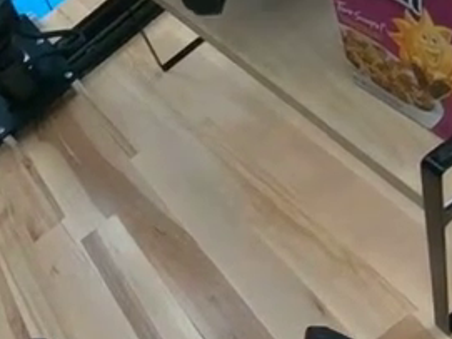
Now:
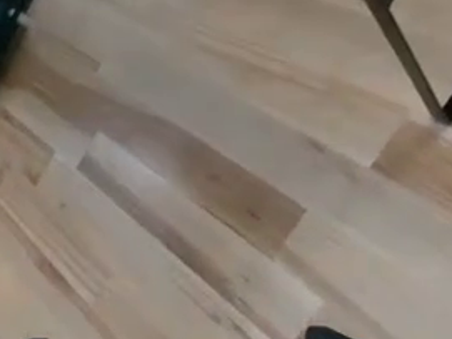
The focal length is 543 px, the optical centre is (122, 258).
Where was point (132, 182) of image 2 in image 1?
[131, 275]
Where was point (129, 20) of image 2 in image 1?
[176, 125]
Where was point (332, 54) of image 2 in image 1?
[357, 229]
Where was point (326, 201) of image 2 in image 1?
out of view
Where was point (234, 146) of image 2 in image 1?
[241, 278]
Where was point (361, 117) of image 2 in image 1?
[368, 296]
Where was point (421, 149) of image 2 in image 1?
out of view
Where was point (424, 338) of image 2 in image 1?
out of view
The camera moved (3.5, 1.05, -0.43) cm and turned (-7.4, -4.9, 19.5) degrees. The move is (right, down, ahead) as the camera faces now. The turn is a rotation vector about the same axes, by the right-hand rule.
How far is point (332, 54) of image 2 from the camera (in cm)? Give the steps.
In image 1: (357, 229)
Lens distortion: small
Without the rotation = (357, 229) rotated by (7.4, 4.9, -19.5) degrees = (383, 66)
Parallax in x = 383 − 332 = 51 px
Pixels from centre = 383 − 122 = 261 px
Depth = (focal length × move right − pixels from centre × move ahead) ÷ parallax = (543 × 3.5 − 261 × (-0.43)) ÷ 51 = (1900.5 − (-112.23)) ÷ 51 = 2012.73 ÷ 51 = 39.5 cm
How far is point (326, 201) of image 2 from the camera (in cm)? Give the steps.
In image 1: out of view, so can't triangulate
Depth by eye ≈ 37.6 cm
